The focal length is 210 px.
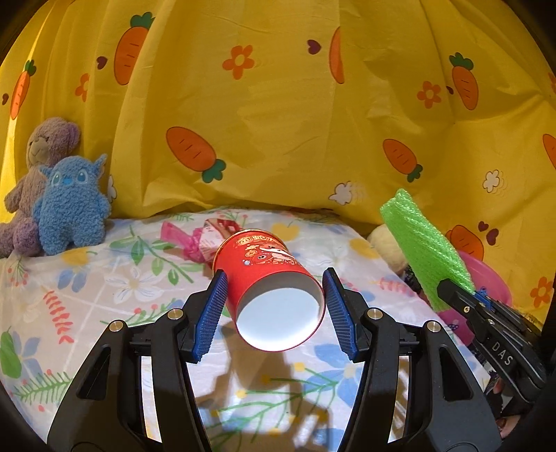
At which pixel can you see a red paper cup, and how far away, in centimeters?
(267,278), 10.2 centimeters

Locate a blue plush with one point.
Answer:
(73,205)

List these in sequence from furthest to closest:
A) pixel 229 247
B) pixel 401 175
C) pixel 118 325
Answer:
pixel 401 175, pixel 229 247, pixel 118 325

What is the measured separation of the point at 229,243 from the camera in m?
0.16

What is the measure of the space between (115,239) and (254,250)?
1.223 feet

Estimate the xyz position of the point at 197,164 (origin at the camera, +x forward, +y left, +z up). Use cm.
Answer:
(45.9, 18.0, 13.4)

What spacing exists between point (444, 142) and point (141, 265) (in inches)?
33.15

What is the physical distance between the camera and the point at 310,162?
415 millimetres

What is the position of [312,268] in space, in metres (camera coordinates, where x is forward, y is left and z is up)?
(0.370, -0.066, -0.084)

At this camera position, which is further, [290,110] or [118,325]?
[290,110]

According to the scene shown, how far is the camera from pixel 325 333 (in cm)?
25.0

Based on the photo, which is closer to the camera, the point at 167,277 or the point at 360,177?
the point at 167,277

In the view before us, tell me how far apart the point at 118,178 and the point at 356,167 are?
0.53m

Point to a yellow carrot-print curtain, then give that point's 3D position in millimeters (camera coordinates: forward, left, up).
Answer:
(278, 104), at (364, -6, 225)

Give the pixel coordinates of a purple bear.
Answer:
(35, 166)

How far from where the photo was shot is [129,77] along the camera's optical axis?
29.2 cm

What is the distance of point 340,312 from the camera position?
0.272 feet

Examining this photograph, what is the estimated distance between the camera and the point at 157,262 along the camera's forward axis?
322mm

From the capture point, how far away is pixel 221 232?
13.00 inches

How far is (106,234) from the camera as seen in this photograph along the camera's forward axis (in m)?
0.34

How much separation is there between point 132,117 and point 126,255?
25.1 cm
